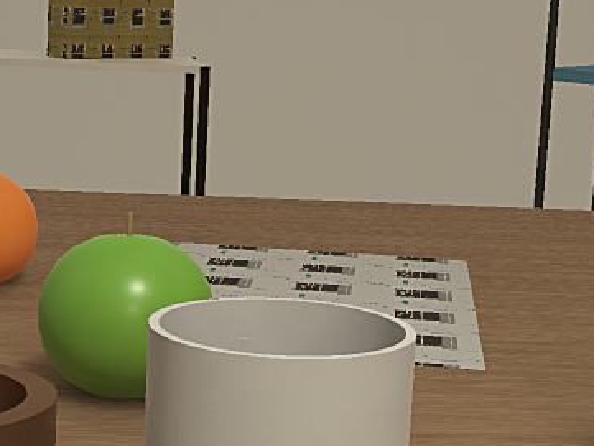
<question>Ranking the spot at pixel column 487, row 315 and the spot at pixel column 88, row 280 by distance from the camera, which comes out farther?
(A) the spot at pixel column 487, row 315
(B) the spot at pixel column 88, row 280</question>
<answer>A</answer>
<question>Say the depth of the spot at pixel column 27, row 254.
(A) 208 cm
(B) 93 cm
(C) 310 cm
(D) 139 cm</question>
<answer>B</answer>
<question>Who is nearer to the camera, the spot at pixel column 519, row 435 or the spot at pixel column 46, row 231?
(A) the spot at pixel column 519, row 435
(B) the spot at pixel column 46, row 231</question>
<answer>A</answer>
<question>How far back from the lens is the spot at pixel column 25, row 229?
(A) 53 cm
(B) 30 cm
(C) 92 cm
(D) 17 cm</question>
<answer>C</answer>
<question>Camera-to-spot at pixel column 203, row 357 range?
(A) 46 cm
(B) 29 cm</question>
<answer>A</answer>
